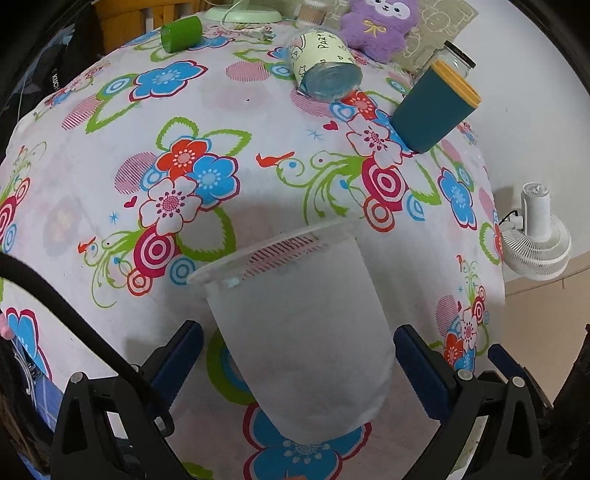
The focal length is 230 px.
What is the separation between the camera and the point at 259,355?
0.094 metres

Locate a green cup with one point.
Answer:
(181, 34)

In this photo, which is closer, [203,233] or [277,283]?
[277,283]

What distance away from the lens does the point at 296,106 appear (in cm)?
18.4

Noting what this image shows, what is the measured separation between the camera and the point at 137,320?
0.102 metres

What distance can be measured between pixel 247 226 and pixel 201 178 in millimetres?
49

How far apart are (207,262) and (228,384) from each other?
0.232 ft

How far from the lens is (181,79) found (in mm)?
161

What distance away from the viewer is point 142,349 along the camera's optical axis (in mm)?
99

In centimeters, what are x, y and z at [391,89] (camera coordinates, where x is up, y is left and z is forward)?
(27.3, -15.2, 26.9)

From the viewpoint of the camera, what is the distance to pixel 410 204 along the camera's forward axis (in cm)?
18.6

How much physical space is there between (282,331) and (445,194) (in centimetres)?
23.8

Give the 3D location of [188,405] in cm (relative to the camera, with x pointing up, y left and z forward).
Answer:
(-8.3, 6.1, 9.7)

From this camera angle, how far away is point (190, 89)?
16.0 centimetres

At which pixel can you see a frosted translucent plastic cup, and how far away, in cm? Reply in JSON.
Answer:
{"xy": [302, 332], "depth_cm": 9.4}

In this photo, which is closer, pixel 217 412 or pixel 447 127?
pixel 217 412

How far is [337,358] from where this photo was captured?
9.6cm

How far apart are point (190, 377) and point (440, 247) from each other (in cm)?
22.4
